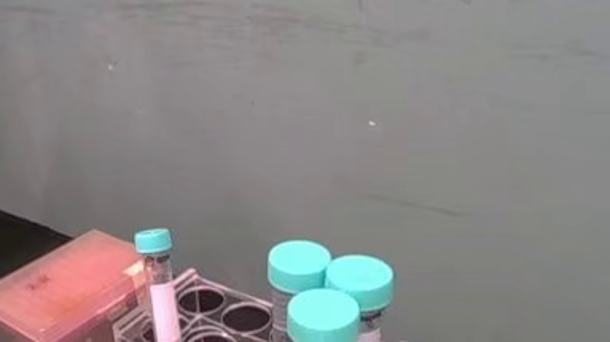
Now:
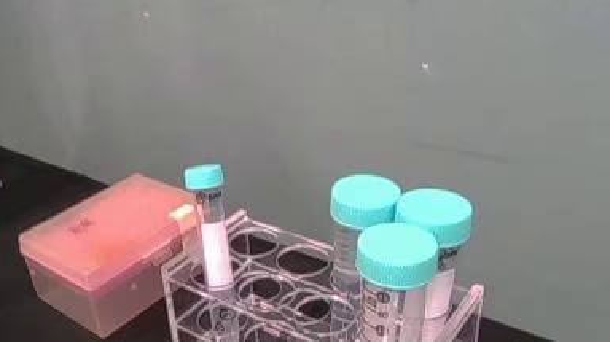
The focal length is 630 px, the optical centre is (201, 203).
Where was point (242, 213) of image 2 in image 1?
[192, 272]
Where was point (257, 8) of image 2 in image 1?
[215, 66]
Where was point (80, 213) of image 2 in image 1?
[38, 269]
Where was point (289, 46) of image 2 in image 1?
[245, 102]
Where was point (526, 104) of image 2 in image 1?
[463, 161]
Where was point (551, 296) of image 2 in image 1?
[494, 341]
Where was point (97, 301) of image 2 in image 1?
out of view
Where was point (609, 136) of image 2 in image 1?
[538, 192]
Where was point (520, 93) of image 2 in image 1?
[457, 151]
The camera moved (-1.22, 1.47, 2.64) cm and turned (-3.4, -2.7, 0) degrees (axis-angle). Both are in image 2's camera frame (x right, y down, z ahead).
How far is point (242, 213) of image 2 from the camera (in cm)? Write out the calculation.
Match in image 1: (192, 272)
Lens distortion: small
Corrected for the turn = (192, 272) rotated by (3.4, 2.7, 0) degrees = (222, 234)
Disparity in y = 234 - 213 = 21 px
Pixels from centre = 234 - 203 = 31 px
Depth = (focal length * move down - pixels from centre * move ahead) / disparity = (630 * 1.47 - 31 * 2.64) / 21 = (926.1 - 81.84) / 21 = 844.26 / 21 = 40.2 cm
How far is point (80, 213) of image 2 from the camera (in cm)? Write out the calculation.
Match in image 1: (38, 269)
Lens distortion: small
Corrected for the turn = (38, 269) rotated by (3.4, 2.7, 0) degrees = (70, 231)
Disparity in y = 231 - 213 = 18 px
Pixels from centre = 231 - 203 = 28 px
Depth = (focal length * move down - pixels from centre * move ahead) / disparity = (630 * 1.47 - 28 * 2.64) / 18 = (926.1 - 73.92) / 18 = 852.18 / 18 = 47.3 cm
